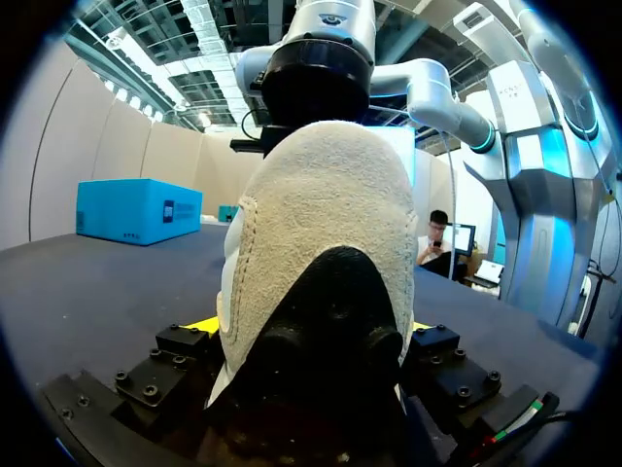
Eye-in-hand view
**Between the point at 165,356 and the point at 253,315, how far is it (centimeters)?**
4.2 cm.

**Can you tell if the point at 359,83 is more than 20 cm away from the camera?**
No.

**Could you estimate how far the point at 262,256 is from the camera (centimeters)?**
6.7 cm.

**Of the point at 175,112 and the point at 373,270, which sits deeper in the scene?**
The point at 175,112.

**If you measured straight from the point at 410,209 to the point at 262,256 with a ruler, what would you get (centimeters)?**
5.8 cm.

